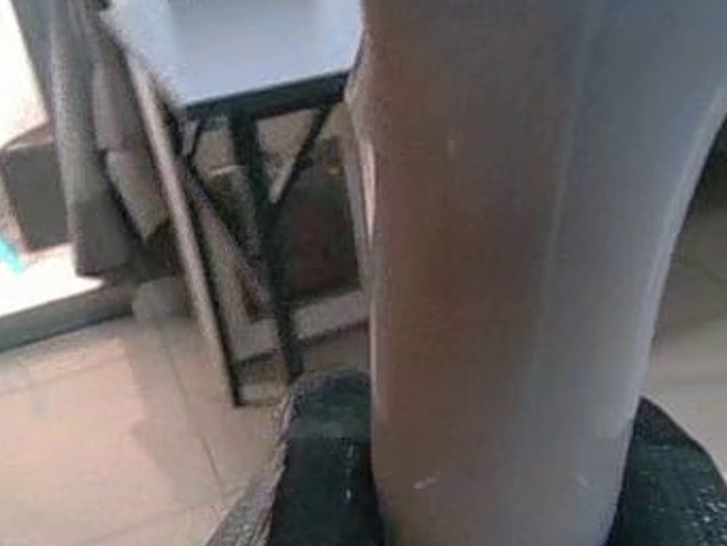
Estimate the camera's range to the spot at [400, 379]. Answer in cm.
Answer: That's 6.2 centimetres.
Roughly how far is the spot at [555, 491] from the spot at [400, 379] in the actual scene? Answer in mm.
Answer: 14 millimetres or so.
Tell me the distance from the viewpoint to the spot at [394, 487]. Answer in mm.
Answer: Somewhere near 67 millimetres.
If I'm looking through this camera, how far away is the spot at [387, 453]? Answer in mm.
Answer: That's 66 millimetres.
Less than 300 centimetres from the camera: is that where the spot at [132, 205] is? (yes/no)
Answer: yes
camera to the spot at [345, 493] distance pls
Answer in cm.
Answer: Somewhere near 6.6 centimetres.
